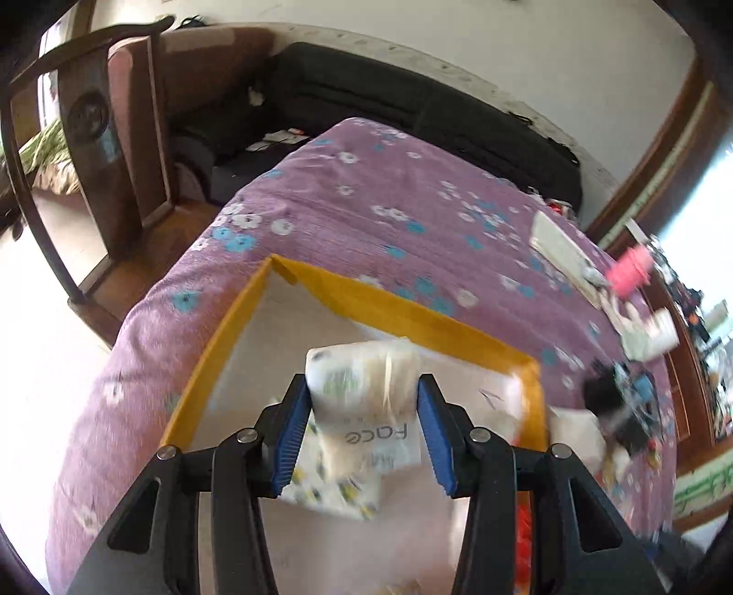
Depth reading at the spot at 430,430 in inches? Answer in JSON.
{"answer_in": 3.6}
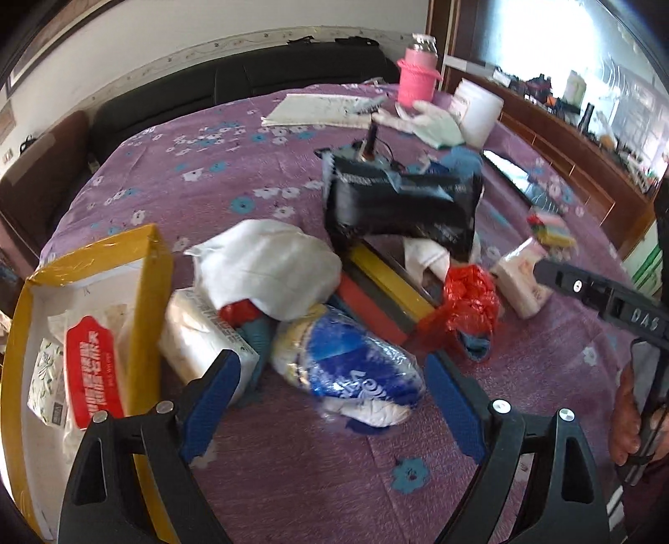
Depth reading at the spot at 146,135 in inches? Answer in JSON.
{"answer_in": 16.2}
